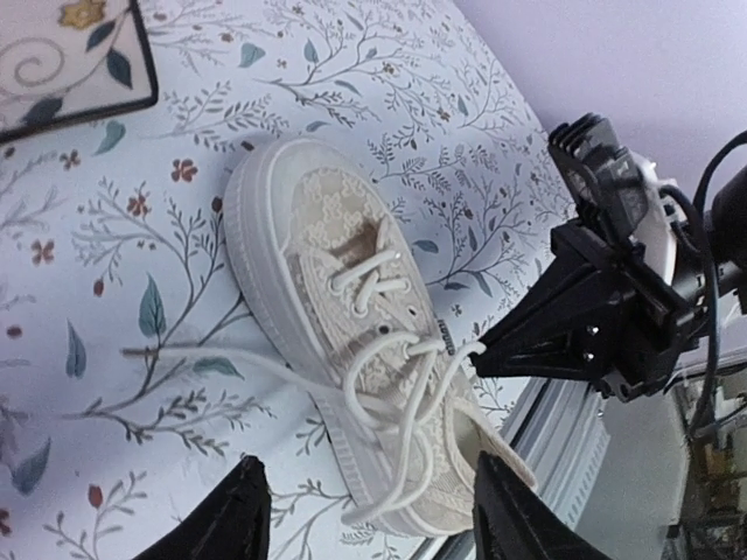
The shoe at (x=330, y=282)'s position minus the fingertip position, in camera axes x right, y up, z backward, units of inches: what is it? -0.7, 1.9, -3.6
